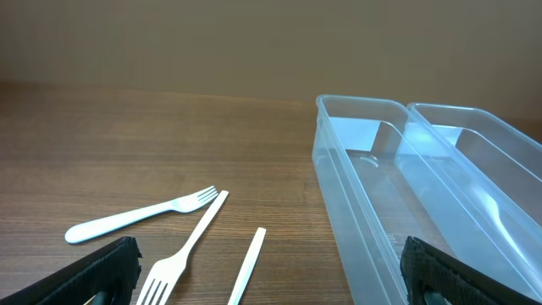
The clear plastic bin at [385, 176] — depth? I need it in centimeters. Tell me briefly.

It's 41.9 centimeters away.

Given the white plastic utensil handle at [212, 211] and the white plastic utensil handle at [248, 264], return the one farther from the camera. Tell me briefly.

The white plastic utensil handle at [212, 211] lies farther out.

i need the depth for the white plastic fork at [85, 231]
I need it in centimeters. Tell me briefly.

About 28.0 centimeters from the camera.

